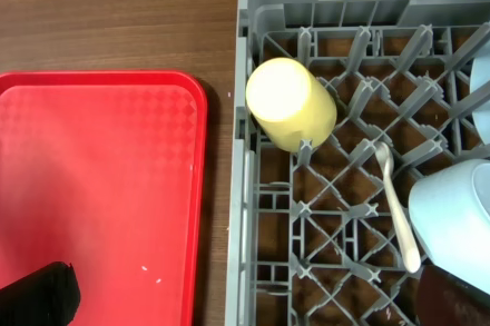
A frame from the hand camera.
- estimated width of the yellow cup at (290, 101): 6 cm
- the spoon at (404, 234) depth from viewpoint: 28 cm
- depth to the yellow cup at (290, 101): 30 cm
